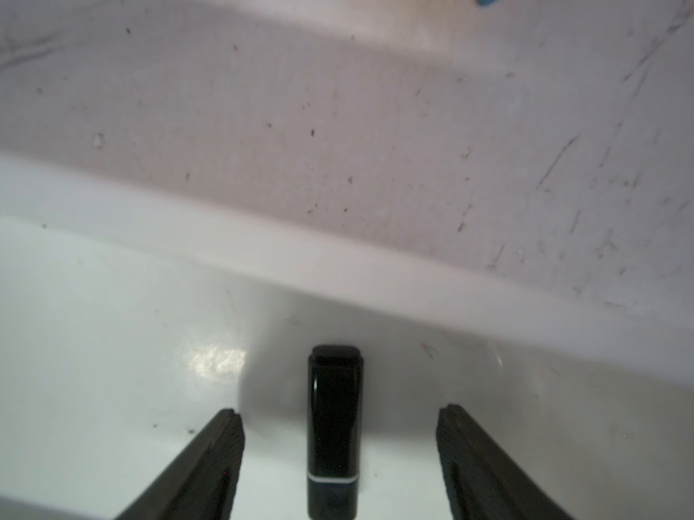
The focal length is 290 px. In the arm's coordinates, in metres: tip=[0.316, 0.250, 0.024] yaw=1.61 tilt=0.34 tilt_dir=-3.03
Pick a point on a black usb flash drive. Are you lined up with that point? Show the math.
Black usb flash drive: at (333, 430)
Spot straight below the gripper: (339, 423)
Offset right in the picture ≈ -0.002 m
Offset up in the picture ≈ -0.002 m
Picture right, in the arm's axes = (cos(yaw), sin(yaw)) = (cos(1.61), sin(1.61)) = (-0.039, 0.999)
Picture up, in the arm's axes = (-sin(yaw), cos(yaw)) = (-0.999, -0.039)
Move = offset right · picture right + offset up · picture up = -0.002 · (-0.039, 0.999) + (-0.002) · (-0.999, -0.039) = (0.002, -0.002) m
Target = tip + move = (0.316, 0.250) + (0.002, -0.002) = (0.318, 0.248) m
Distance to move = √(0.002² + (-0.002)²) = 0.003 m
Lined up (within 0.02 m)? 0.003 < 0.02, so yes
